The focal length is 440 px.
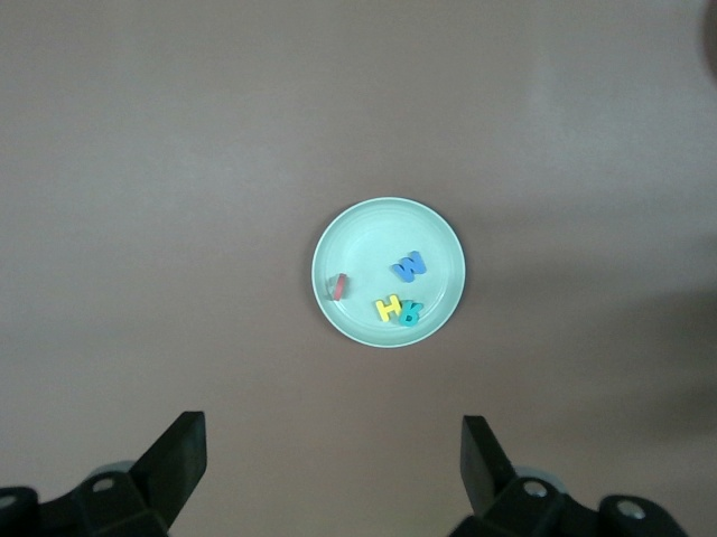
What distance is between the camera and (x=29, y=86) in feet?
1.802

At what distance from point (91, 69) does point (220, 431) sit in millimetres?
515

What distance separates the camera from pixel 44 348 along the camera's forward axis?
1.990ft

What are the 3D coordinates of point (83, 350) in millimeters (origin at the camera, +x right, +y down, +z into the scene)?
(-393, 109, 608)

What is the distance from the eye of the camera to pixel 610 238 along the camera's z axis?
1.930 feet

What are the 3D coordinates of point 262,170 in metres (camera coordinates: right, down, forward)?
(-0.130, -0.135, 0.569)

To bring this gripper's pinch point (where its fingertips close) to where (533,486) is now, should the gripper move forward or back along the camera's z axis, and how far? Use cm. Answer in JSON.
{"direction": "back", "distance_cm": 5.9}

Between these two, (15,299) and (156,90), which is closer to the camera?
(156,90)

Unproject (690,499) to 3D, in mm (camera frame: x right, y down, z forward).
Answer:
(497, 343, 653)

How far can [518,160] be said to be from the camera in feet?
1.868

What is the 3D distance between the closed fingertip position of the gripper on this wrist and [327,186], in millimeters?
447

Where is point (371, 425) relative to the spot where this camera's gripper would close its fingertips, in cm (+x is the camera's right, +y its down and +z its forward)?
(2.4, 16.0, 46.6)

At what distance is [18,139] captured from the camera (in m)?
0.559

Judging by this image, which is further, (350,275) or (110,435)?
(110,435)

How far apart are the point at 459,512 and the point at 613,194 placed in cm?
51.3

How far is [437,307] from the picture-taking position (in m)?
0.588

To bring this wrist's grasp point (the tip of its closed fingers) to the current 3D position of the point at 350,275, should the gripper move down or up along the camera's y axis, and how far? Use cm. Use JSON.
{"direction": "up", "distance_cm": 5.9}

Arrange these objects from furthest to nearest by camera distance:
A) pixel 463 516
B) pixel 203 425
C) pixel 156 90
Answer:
pixel 463 516, pixel 156 90, pixel 203 425

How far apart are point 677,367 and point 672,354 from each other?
0.022 meters

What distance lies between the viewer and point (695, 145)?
1.867 ft

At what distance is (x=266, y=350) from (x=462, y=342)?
0.276 meters

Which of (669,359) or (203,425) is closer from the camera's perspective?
(203,425)

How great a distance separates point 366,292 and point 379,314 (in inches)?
1.38

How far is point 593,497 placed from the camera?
2.133ft

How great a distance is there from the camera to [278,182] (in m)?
0.572

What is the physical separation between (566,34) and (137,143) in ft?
1.862

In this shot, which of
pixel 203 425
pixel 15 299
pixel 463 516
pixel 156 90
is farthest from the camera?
pixel 463 516
